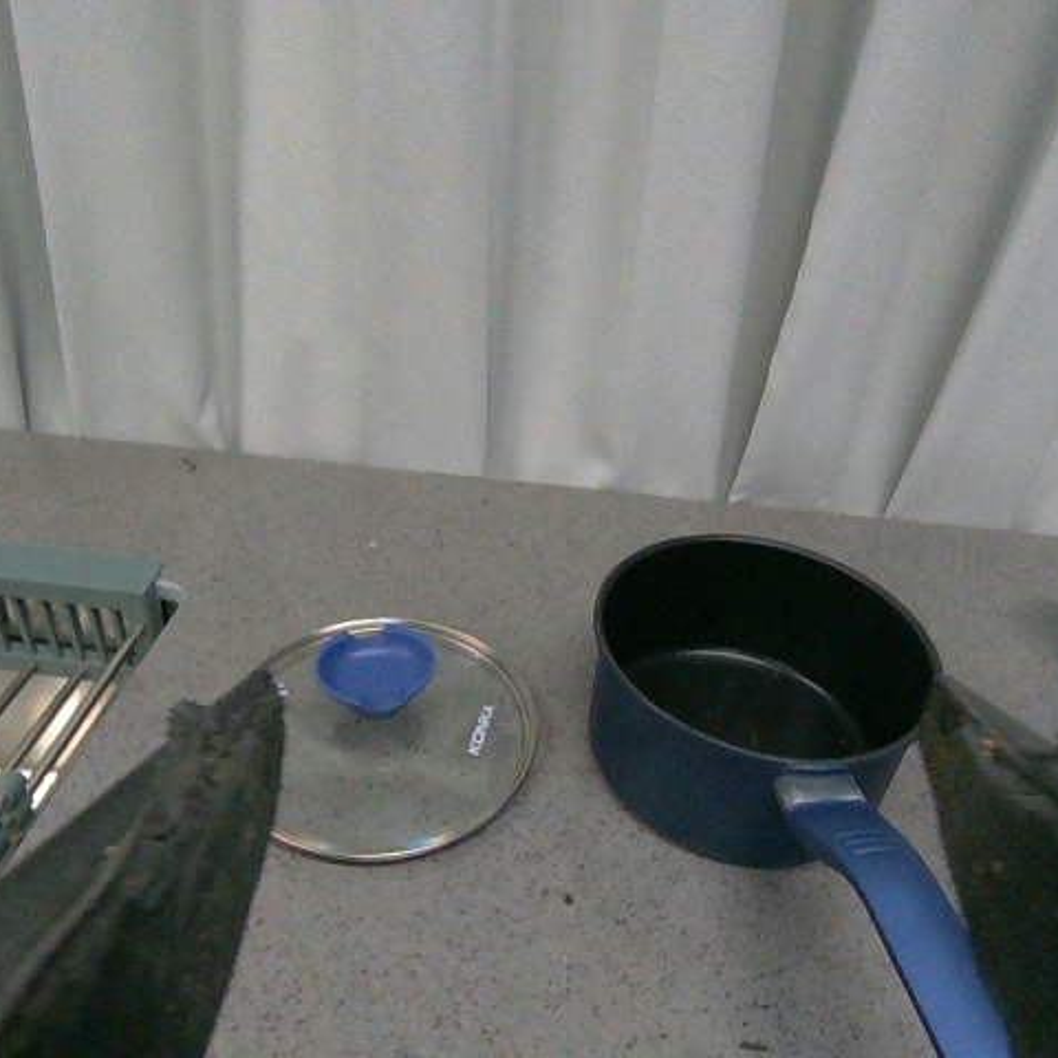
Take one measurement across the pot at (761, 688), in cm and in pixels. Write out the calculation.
Actual span ≈ 13.5 cm
Edge pixels: (765, 868), (933, 653)
Span in the image = √((933 − 765)² + (868 − 653)²) = 273 px
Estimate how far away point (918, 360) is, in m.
0.649
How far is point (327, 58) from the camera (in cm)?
56.5
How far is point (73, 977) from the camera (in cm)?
6.0
